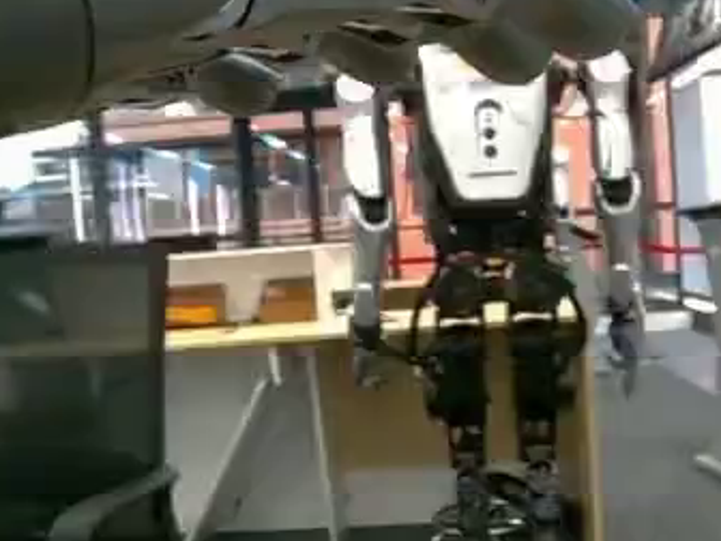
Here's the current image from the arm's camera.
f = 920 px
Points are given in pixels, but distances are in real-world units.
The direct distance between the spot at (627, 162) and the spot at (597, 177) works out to 0.07 m.
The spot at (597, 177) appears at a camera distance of 2.01 m.
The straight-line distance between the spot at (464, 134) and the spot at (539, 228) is 0.28 m.
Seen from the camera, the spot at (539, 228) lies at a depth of 2.05 m.
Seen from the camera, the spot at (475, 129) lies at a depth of 1.97 m.
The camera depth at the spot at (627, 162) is 1.99 m.
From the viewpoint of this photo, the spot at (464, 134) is 1.97 m away.
